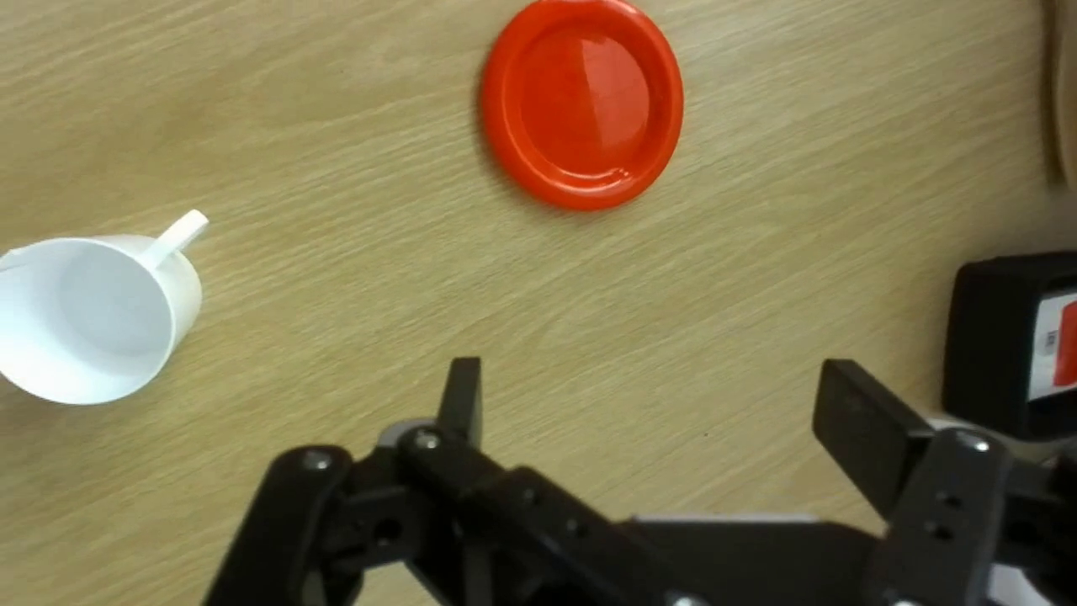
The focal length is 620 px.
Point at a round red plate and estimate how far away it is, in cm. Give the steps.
Location: (581, 78)
Edge pixels: (481, 105), (682, 105)
Size in the image = 682 - 481 = 201 px
True size ≈ 12.8 cm
Distance from the camera = focal length * true size / size in the image = 620 * 12.8 / 201 = 39.5 cm
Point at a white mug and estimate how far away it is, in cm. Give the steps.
Location: (103, 291)
Edge pixels: (92, 237), (123, 396)
Size in the image = sqrt((123 - 92)^2 + (396 - 237)^2) = 162 px
True size ≈ 7.4 cm
Distance from the camera = focal length * true size / size in the image = 620 * 7.4 / 162 = 28.3 cm
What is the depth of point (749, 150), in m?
0.427
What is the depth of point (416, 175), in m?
0.362
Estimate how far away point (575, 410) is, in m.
0.423
